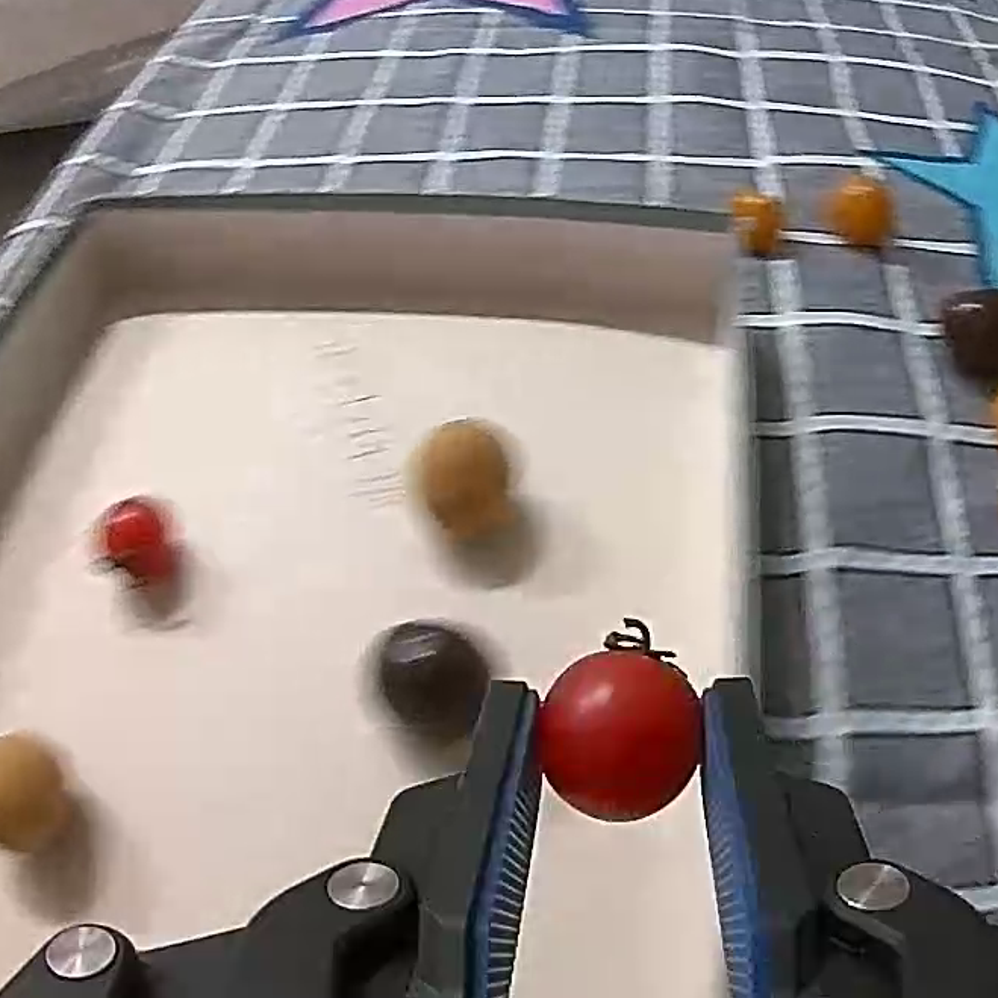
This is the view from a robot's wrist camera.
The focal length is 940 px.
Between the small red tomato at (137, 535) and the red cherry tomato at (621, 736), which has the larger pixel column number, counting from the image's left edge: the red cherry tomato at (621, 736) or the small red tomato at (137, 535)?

The red cherry tomato.

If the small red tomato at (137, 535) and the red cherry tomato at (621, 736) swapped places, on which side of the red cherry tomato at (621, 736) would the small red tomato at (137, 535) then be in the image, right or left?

Right.

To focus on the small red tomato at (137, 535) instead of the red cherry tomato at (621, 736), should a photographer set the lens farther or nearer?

Farther.

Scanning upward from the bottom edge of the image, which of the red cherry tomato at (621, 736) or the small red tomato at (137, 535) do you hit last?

The small red tomato.

